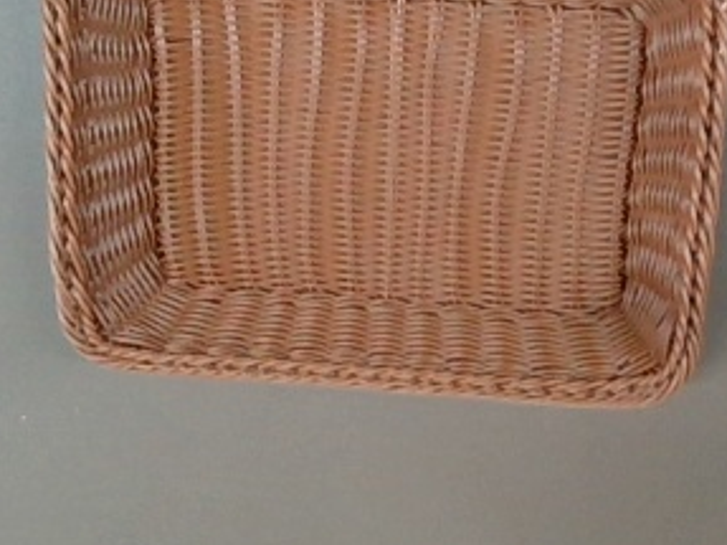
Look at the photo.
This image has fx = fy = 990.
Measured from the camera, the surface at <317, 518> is 62.3 centimetres away.
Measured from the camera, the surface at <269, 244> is 58.5 centimetres away.
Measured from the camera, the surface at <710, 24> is 46.6 centimetres away.
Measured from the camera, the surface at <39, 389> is 62.9 centimetres away.
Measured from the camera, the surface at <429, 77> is 54.8 centimetres away.
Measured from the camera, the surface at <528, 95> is 54.2 centimetres away.
